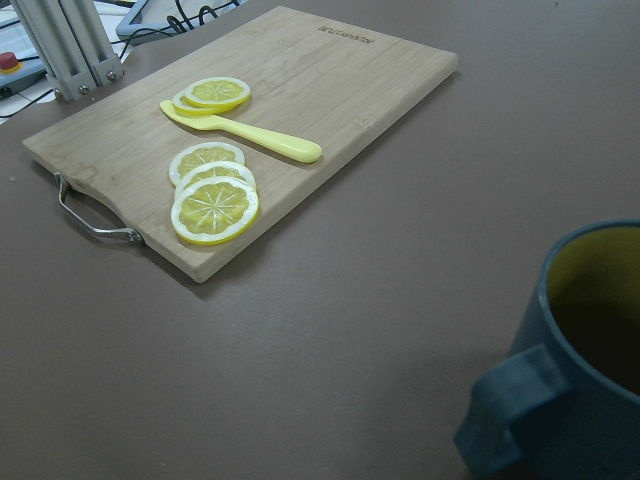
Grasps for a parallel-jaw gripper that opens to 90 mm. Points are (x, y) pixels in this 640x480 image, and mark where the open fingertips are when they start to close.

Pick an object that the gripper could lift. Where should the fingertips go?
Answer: [[159, 212], [275, 196]]

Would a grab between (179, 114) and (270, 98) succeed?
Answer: No

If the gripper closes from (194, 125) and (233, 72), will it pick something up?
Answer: No

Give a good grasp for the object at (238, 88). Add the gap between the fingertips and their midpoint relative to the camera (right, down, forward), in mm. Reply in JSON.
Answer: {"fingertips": [[171, 94], [262, 99]], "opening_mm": 89, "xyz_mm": [-94, -131, 417]}

